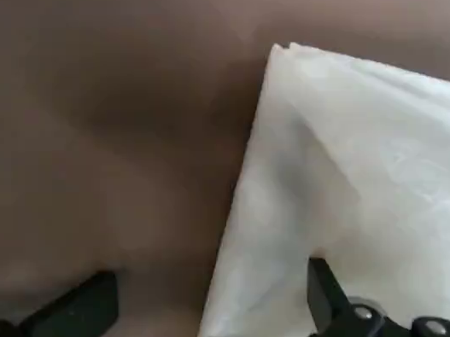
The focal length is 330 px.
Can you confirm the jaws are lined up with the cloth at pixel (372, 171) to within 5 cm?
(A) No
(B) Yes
(A)
